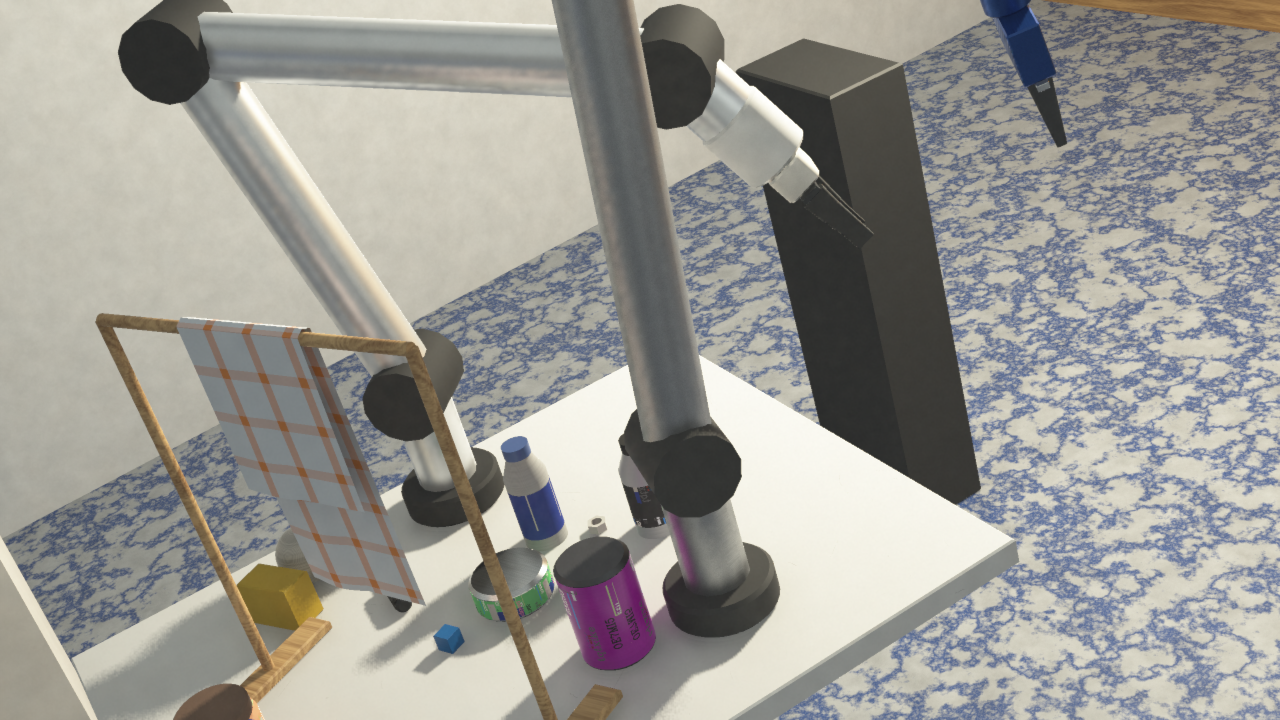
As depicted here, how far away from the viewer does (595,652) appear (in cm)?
150.2

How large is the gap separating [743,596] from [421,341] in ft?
1.623

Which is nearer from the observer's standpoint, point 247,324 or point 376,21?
point 247,324

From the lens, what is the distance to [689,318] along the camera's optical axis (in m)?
1.397

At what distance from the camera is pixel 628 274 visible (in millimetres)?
1355

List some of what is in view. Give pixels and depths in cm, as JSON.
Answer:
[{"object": "can", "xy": [521, 580], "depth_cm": 161.7}, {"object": "nut", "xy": [597, 525], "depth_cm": 171.1}]

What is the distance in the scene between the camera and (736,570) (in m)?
1.511

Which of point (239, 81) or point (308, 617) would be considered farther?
point (308, 617)

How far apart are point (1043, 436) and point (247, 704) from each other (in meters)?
2.146

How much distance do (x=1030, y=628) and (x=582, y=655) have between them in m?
1.452

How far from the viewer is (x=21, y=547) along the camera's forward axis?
12.913 ft

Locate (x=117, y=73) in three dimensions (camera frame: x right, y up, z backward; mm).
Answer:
(-1260, 691, -3836)

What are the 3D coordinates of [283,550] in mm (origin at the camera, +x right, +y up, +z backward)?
(-390, -209, -1741)

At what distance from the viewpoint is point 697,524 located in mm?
1474

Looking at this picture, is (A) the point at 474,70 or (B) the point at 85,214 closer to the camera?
(A) the point at 474,70

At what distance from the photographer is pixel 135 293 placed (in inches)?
158.02

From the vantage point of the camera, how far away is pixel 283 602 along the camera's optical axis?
1.681 m

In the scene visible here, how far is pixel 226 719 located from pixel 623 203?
0.595 m
